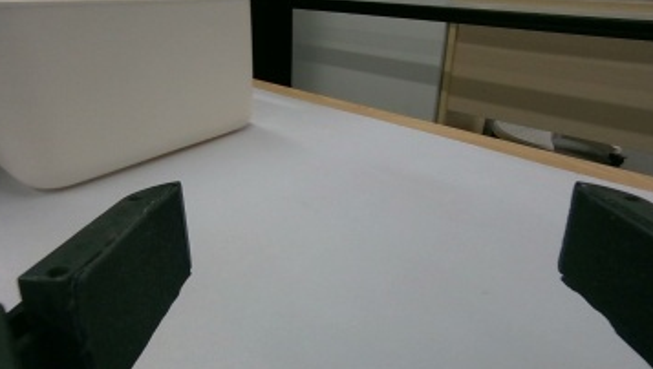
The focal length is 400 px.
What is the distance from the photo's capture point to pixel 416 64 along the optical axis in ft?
5.002

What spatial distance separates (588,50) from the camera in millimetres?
1195

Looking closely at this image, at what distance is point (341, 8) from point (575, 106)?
83.9 centimetres

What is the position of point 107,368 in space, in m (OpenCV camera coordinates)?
(-0.034, 0.029, 0.064)

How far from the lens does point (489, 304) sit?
226mm

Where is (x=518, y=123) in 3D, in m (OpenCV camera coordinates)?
(0.695, -0.222, 1.408)

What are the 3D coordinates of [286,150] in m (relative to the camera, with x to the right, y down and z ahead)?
(-0.042, -0.036, 0.419)

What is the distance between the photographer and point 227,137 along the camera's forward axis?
17.62 inches

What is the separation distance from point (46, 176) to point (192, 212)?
126 millimetres

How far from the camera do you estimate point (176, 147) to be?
405 mm

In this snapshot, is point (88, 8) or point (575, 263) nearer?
point (575, 263)

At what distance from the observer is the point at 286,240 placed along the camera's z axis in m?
0.280

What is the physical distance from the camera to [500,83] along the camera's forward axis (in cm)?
139.2

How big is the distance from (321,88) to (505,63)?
79.9cm

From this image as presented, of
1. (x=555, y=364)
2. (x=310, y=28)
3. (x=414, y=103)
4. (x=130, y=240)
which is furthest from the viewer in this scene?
(x=310, y=28)

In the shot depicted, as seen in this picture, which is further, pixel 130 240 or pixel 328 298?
pixel 328 298

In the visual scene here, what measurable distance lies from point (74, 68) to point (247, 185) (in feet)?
0.523

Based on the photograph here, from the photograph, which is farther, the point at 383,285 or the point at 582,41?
the point at 582,41

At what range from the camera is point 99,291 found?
0.204ft

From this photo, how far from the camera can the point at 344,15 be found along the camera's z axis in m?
1.620

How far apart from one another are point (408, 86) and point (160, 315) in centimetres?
159.4

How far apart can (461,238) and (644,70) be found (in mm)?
1251

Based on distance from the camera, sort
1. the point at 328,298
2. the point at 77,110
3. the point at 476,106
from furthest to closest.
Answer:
the point at 476,106, the point at 77,110, the point at 328,298
